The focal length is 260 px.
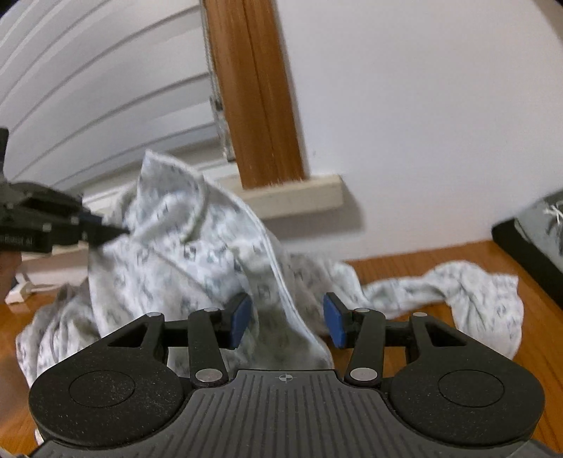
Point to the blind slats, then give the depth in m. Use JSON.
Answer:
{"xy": [88, 88], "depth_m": 0.315}

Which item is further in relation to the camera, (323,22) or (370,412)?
(323,22)

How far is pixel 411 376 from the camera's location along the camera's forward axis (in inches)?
2.12

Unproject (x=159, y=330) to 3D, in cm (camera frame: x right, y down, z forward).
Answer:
(-4.3, 3.1, 7.8)

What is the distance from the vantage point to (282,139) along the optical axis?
269 millimetres

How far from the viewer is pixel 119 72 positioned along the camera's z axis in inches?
12.03

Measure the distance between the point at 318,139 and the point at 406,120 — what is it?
0.105 metres

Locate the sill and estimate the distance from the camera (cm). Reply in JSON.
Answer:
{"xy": [299, 197], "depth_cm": 28.7}

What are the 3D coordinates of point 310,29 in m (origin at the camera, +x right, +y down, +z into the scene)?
(0.025, -0.227, 0.222)

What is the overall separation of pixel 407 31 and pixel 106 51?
0.467 meters

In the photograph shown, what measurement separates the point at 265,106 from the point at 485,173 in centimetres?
28.6

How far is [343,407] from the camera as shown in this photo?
0.048m

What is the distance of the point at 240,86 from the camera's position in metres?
0.245

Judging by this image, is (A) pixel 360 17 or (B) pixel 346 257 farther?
(B) pixel 346 257

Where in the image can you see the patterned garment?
(197, 243)

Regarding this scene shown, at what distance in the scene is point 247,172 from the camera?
286mm

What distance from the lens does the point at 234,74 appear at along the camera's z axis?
0.239 m

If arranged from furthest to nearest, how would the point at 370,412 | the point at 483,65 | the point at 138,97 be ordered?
the point at 138,97, the point at 483,65, the point at 370,412

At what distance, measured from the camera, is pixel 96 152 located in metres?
0.372

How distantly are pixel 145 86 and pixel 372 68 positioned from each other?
0.329 m
